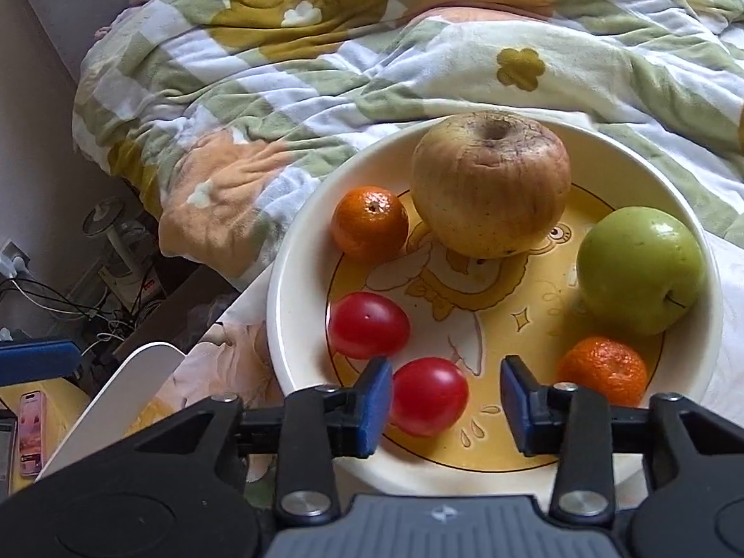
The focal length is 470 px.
Input: Compared with 200 millimetres, is the big yellow-brown apple at (490, 182) narrower?
Options: Yes | No
Output: Yes
Input: In the image, to move the cream bowl at (285, 296) to the big yellow-brown apple at (490, 182), is the direction down or up?
Options: up | down
Output: up
Input: How do I get the green apple at (642, 271) to the location of the cream bowl at (285, 296)? Answer in camera directions: left/right, up/down, forward/back.
Options: left 144 millimetres, then down 12 millimetres, then forward 30 millimetres | right 144 millimetres, then down 12 millimetres, then forward 30 millimetres
Output: left 144 millimetres, then down 12 millimetres, then forward 30 millimetres
Input: On the screen, to get to the white board at (114, 398), which vertical direction does the cream bowl at (285, 296) need to take?
Options: down | up
Output: down
